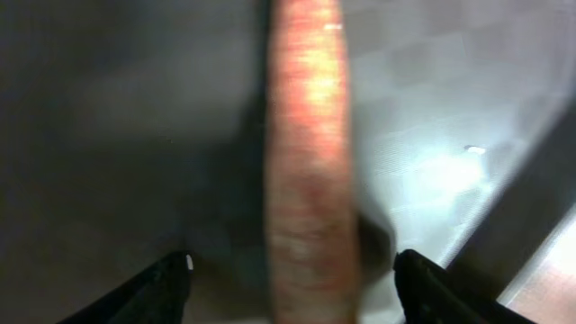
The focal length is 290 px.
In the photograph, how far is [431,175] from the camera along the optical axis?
93 mm

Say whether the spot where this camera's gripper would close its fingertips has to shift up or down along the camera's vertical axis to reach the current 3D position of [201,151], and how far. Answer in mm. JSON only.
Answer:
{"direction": "up", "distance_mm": 37}

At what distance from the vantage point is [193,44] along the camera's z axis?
3.19 inches

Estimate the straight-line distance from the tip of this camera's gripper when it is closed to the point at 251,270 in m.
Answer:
0.012

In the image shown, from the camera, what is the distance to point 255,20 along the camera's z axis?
3.17 inches

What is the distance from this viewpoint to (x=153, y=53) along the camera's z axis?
0.266 feet

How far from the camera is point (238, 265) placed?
9.7cm

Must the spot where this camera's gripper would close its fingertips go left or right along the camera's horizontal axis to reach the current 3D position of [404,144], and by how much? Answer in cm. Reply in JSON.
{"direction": "right", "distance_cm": 3.7}

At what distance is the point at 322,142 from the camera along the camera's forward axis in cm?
6.8

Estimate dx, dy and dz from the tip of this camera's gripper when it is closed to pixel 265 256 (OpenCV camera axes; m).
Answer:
(-0.007, -0.003, 0.002)

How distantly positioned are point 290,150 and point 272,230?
0.85 inches

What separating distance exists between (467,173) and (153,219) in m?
0.102

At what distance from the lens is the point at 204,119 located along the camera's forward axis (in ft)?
0.282

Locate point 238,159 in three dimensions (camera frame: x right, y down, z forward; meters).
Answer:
(-0.015, -0.001, 0.089)

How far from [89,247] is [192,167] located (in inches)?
1.71

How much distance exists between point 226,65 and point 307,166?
3.9 cm

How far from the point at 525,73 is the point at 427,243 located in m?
0.061

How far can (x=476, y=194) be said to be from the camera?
0.315 ft

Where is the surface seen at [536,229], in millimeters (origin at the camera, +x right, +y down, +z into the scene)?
(85, 23, 100)

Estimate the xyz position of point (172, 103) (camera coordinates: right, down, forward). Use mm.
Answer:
(-34, -17, 84)

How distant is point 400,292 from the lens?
93 millimetres

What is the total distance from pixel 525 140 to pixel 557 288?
0.194 ft
